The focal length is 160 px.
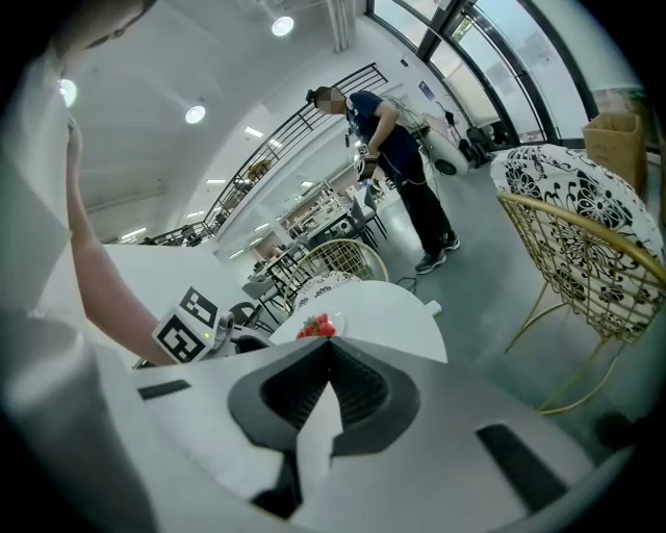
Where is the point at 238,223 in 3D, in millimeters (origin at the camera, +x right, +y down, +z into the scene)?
(-3129, -1319, 4818)

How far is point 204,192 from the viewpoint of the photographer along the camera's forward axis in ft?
14.777

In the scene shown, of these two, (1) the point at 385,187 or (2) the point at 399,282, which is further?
(1) the point at 385,187

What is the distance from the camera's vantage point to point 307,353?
0.077 m

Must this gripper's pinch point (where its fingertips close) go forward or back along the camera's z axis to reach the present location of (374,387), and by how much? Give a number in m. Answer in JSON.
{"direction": "back", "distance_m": 0.049}

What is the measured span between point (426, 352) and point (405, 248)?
6.221ft

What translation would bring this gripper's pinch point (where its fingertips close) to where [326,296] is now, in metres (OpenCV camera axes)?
(-0.008, 0.047, 0.353)

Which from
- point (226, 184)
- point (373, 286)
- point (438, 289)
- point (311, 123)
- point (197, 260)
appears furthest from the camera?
point (226, 184)

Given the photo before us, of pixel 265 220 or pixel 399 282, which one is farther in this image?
pixel 265 220

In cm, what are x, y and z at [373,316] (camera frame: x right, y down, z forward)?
(7.7, 10.1, 27.8)

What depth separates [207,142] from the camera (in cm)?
320.5

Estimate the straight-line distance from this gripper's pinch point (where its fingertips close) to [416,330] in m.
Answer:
0.164

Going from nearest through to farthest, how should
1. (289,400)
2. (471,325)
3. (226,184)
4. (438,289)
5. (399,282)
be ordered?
(289,400), (471,325), (438,289), (399,282), (226,184)

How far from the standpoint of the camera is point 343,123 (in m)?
3.312

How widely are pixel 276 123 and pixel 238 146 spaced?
138.5cm

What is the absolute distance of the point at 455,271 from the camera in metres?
1.042

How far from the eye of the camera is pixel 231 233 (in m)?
5.081

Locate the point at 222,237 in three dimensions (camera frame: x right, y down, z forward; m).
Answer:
(-4.007, -0.896, 5.092)

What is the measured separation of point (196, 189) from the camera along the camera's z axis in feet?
13.936

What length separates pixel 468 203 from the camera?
5.358 ft

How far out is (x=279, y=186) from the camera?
441.2 centimetres

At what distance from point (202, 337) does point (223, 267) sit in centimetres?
436.0

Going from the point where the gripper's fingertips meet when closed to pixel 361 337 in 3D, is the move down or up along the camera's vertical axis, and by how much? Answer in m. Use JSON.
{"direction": "down", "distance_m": 0.076}

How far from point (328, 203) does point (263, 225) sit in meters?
2.674

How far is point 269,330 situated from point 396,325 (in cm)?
251.2

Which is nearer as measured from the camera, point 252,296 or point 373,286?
point 373,286

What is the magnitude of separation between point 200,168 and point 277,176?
108.48 inches
